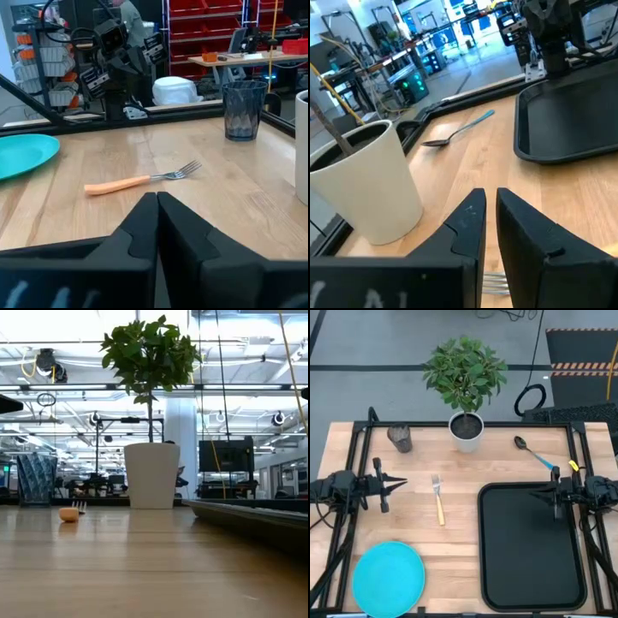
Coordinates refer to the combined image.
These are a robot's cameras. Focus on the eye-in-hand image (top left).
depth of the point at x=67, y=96 Approx. 273.3 cm.
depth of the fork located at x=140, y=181 Approx. 44.8 cm.
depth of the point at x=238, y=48 Approx. 323.4 cm.
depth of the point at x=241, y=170 Approx. 47.6 cm.
